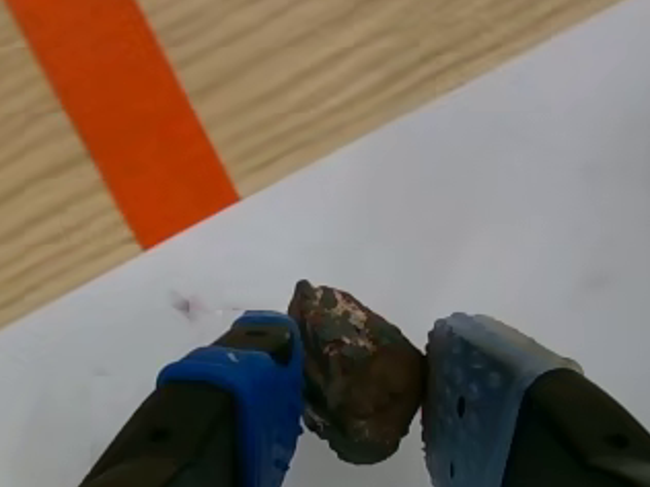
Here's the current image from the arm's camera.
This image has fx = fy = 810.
<question>How much distance separates the camera from the brown mineral, in meters?</question>
<answer>0.139 meters</answer>
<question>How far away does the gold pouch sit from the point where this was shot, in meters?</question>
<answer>not in view</answer>
<question>Not the pixel distance, the real one: how far is point column 85, row 403 from point column 626, row 81, in meters?</question>
<answer>0.113 meters</answer>
